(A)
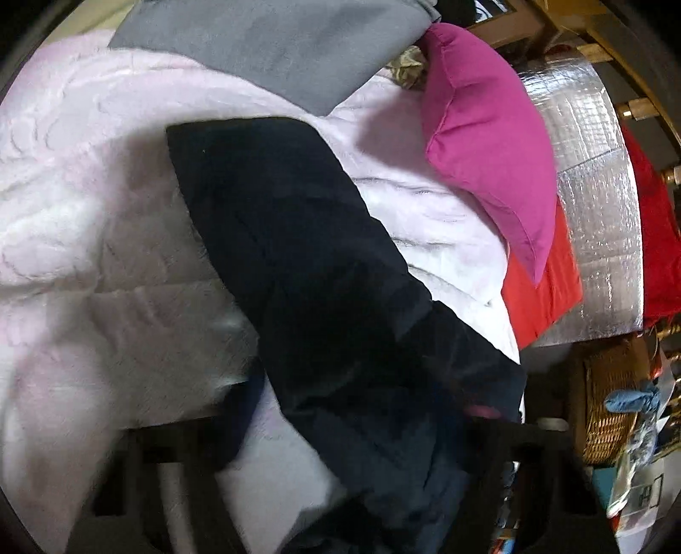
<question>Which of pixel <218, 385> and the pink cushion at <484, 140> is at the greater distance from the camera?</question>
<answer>The pink cushion at <484, 140> is further.</answer>
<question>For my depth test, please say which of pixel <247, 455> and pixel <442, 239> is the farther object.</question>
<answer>Pixel <442, 239>, by depth.</answer>
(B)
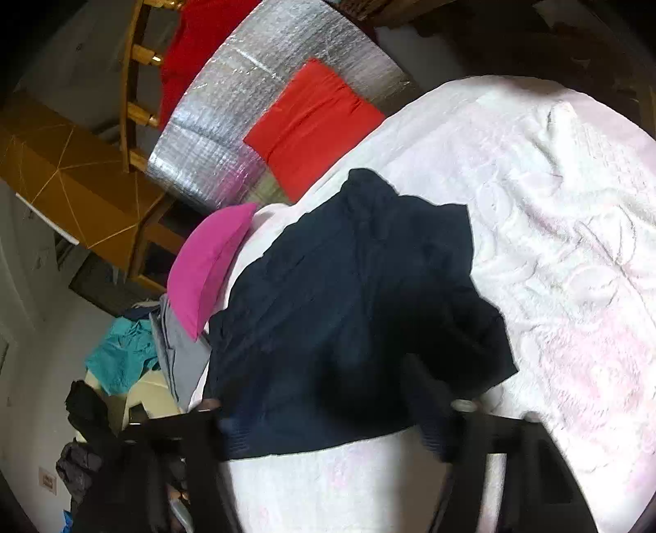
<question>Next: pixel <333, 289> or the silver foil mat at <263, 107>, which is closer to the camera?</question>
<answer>Pixel <333, 289> is nearer the lens.</answer>
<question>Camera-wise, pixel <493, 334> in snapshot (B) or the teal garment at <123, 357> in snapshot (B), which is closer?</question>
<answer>Pixel <493, 334> in snapshot (B), I think.</answer>
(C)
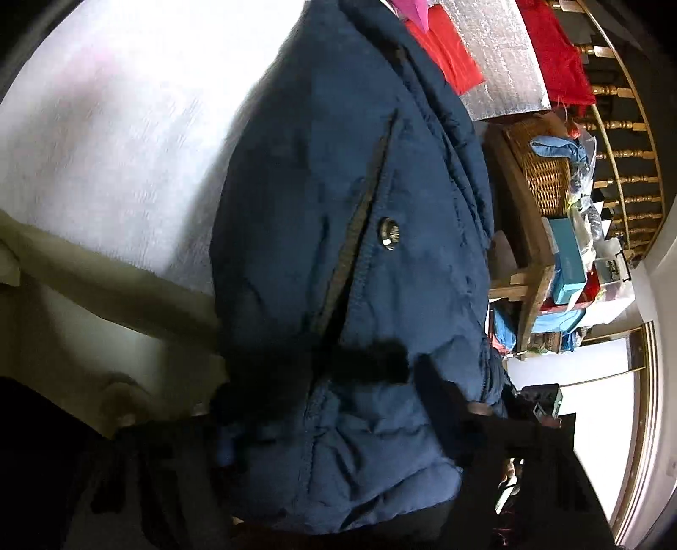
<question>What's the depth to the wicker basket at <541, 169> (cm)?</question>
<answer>That's 67.8 cm.</answer>
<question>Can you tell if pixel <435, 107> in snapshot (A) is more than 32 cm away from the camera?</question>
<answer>no</answer>
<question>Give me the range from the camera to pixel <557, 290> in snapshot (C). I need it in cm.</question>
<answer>Estimated at 77.9 cm.</answer>
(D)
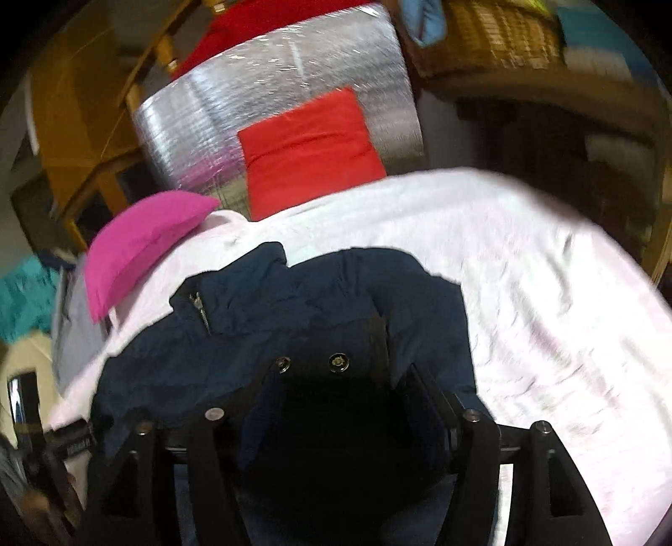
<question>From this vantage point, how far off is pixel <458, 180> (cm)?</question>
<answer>About 48.8 cm from the camera.</answer>
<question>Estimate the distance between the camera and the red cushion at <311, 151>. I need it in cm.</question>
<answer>That's 65.4 cm.</answer>
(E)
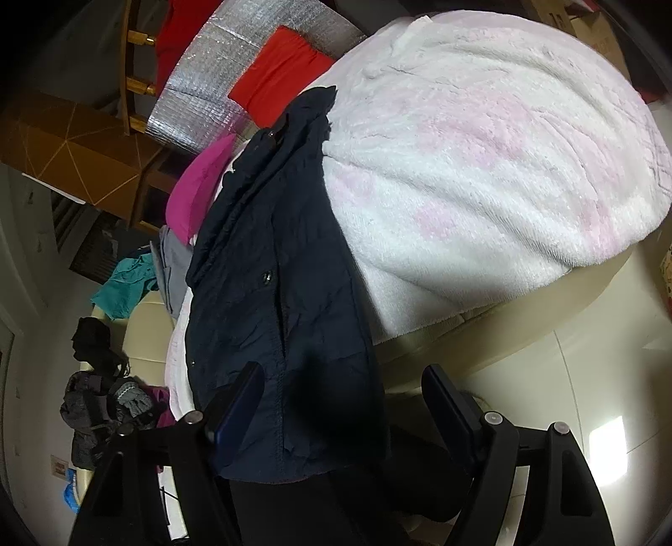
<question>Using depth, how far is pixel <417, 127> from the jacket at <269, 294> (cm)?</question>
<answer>About 19.2 cm apart.</answer>
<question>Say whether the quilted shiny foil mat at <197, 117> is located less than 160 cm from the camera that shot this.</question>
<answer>yes</answer>
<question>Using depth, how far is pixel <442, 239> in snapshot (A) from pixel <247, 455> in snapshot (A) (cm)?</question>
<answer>I'd say 30.9 cm.</answer>
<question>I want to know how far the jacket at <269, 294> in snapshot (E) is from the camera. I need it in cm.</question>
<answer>21.8 cm.</answer>
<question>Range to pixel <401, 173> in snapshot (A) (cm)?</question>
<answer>I'd estimate 27.9 cm.</answer>
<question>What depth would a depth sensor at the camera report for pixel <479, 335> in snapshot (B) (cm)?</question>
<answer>Estimated at 14.9 cm.</answer>
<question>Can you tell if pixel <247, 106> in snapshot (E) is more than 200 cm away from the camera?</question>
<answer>no</answer>
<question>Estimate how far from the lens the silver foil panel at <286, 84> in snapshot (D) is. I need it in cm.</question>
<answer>62.9 cm or so.</answer>
